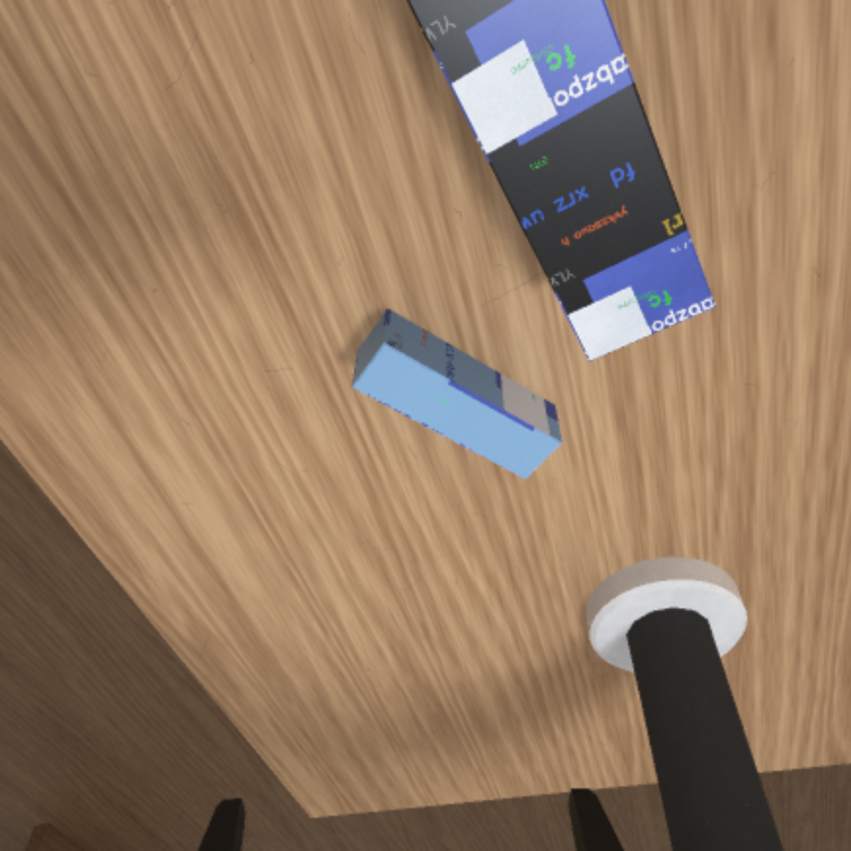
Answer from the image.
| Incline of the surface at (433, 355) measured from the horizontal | 90 degrees |
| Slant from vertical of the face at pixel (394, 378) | 90 degrees |
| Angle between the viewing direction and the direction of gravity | 38 degrees |
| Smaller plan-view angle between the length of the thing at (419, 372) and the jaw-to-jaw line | 33 degrees |
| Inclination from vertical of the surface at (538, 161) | 90 degrees |
